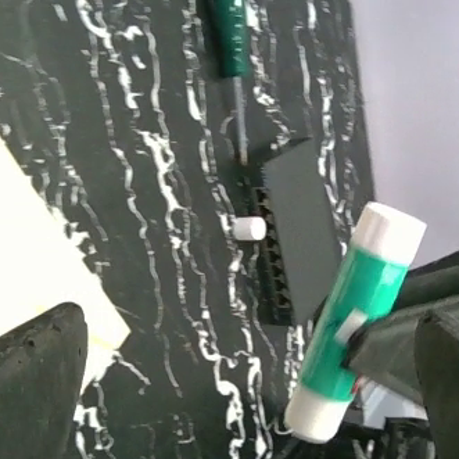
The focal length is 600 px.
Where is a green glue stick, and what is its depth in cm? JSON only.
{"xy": [388, 232], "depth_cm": 17.3}
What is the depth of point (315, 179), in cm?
59.8
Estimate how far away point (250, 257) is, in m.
0.544
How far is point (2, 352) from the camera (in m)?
0.105
